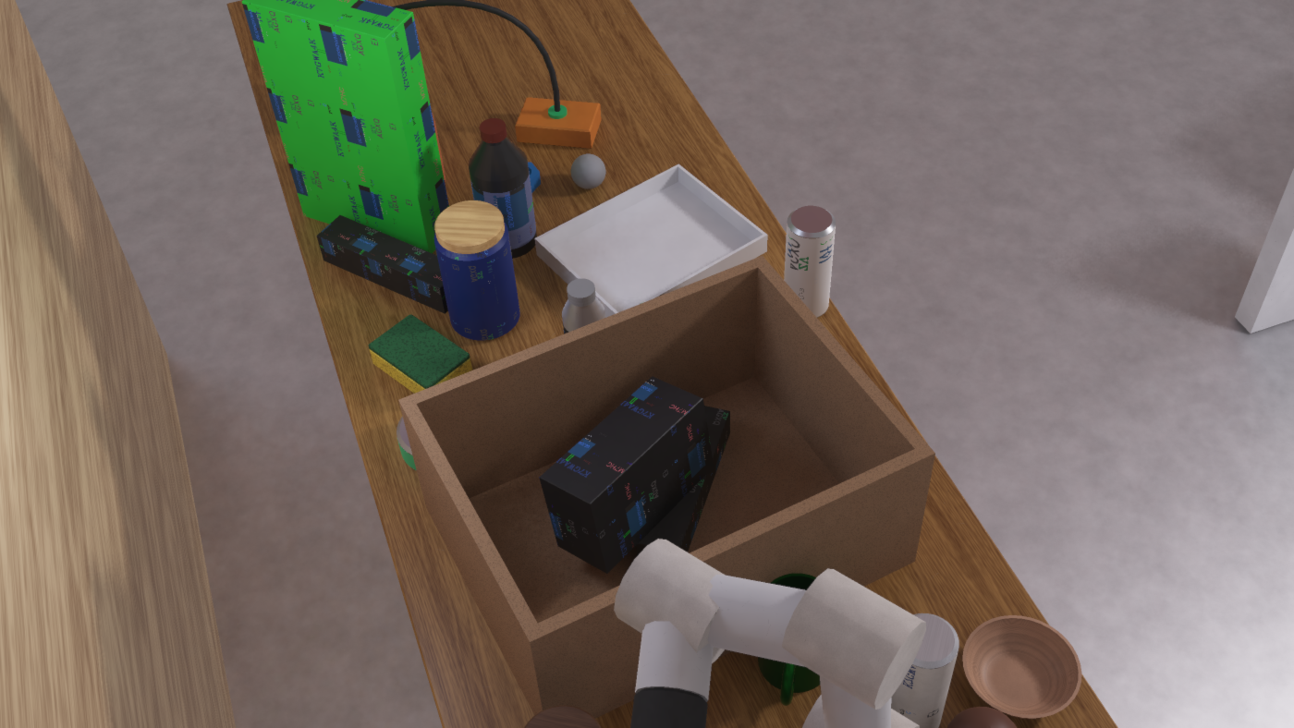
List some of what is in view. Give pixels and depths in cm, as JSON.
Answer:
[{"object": "box", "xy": [353, 112], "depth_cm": 155.7}, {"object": "jar", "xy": [477, 270], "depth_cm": 149.3}]

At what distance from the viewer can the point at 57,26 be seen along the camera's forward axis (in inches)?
129.14

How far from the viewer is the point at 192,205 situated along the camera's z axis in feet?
9.225

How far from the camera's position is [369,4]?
1.497 meters

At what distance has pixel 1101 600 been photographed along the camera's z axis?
209.9 cm

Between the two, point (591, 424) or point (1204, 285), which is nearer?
point (591, 424)

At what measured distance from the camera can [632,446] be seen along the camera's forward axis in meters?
1.294

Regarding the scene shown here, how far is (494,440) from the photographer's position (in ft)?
4.535

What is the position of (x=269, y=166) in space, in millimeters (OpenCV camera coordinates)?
(-795, -415, 2889)

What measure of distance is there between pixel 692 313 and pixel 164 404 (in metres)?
1.239

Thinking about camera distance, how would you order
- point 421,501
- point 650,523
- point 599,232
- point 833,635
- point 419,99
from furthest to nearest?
point 599,232
point 419,99
point 421,501
point 650,523
point 833,635

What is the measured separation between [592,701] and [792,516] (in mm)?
247

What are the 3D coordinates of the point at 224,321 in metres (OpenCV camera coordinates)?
(-0.795, -0.081, 2.580)

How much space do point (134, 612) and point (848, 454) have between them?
80.5 cm

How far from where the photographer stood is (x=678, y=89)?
189.5 cm

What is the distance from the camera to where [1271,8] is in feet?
10.328

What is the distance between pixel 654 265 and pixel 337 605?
85.4cm

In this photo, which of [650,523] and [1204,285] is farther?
[1204,285]
